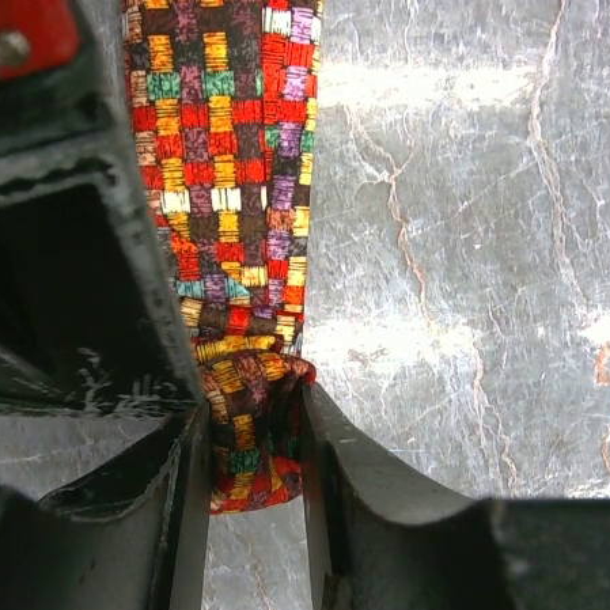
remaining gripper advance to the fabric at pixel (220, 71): 5.5 centimeters
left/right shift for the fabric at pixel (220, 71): left 0.9 centimeters
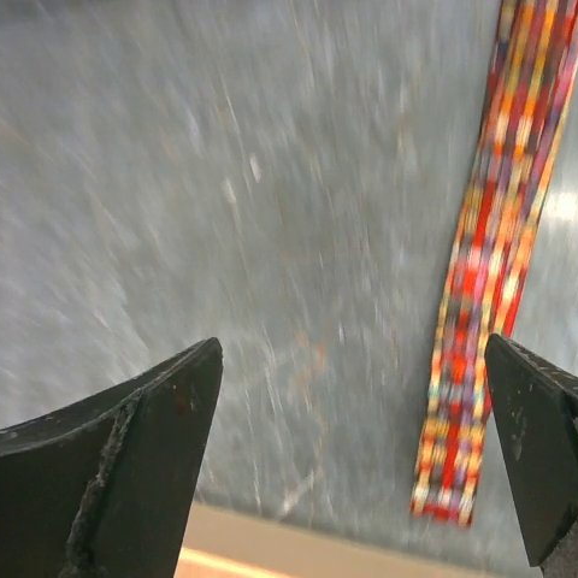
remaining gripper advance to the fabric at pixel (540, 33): 22.2 centimeters
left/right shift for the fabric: right 11.3 centimeters
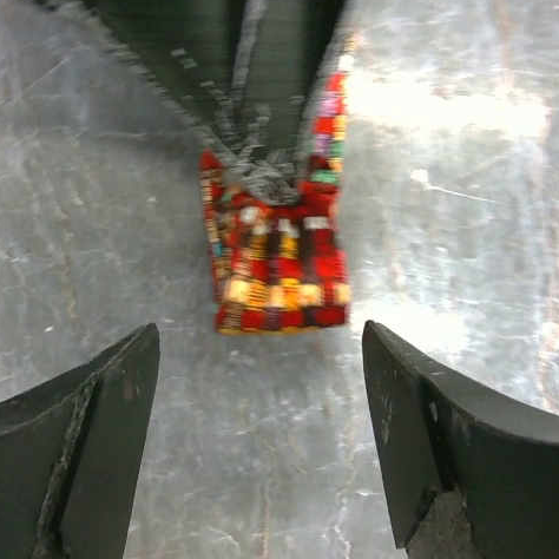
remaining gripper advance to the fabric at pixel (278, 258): 0.9 centimeters
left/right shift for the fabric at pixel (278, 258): right 0.5 centimeters
